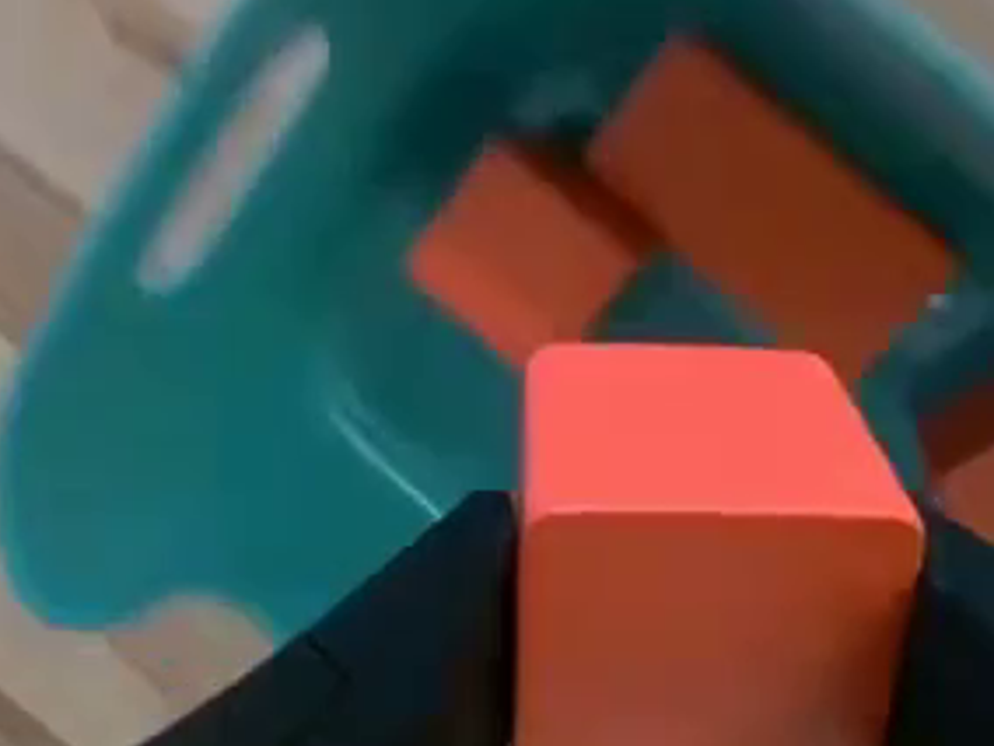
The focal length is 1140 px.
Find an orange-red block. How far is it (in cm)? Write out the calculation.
Location: (719, 516)
Endpoints: (519, 579), (911, 591)
Apparent span = √((911 − 519)² + (591 − 579)²) = 392 px
Physical span ≈ 2.9 cm
Depth = focal length × physical span ÷ apparent span = 1140 × 2.9 ÷ 392 = 8.4 cm
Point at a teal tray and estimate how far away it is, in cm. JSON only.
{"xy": [260, 411], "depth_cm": 21.8}
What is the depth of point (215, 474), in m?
0.204
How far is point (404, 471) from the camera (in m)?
0.240
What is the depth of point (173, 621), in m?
0.271
